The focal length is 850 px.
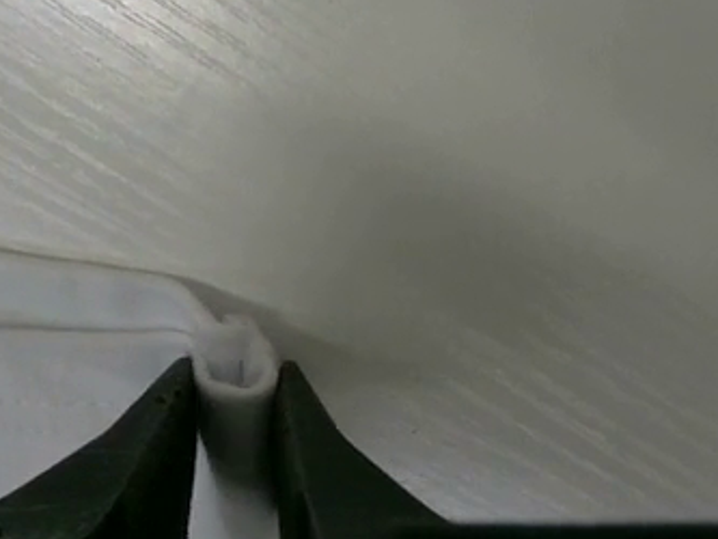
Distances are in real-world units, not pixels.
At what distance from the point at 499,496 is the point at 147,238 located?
0.260 ft

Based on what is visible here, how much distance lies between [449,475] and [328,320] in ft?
0.122

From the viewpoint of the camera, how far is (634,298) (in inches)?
5.76

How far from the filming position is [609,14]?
0.132 meters

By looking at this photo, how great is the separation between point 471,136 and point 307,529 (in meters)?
0.077

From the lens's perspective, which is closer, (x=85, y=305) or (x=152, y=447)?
(x=152, y=447)

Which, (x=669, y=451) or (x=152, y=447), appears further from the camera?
(x=669, y=451)

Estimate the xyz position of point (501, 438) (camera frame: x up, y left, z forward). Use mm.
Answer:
(-30, -25, 155)

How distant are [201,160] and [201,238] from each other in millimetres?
13

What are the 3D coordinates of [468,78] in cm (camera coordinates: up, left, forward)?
(3.0, -1.7, 13.5)

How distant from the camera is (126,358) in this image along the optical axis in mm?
149

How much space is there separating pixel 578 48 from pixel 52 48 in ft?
0.274

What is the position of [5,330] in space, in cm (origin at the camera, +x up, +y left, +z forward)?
(-1.1, 6.4, 14.8)

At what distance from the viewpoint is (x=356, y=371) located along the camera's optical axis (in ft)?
0.495

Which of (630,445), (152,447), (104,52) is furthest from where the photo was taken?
(630,445)

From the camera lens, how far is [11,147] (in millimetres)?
138

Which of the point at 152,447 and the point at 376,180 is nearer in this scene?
the point at 152,447

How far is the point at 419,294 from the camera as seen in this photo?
0.146 m

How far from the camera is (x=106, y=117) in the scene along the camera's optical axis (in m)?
0.137

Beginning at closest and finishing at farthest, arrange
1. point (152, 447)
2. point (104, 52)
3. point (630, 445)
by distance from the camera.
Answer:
point (152, 447) → point (104, 52) → point (630, 445)

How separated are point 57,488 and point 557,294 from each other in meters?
0.090

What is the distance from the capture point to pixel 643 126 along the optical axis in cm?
13.7

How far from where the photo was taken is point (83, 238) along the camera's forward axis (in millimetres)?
143
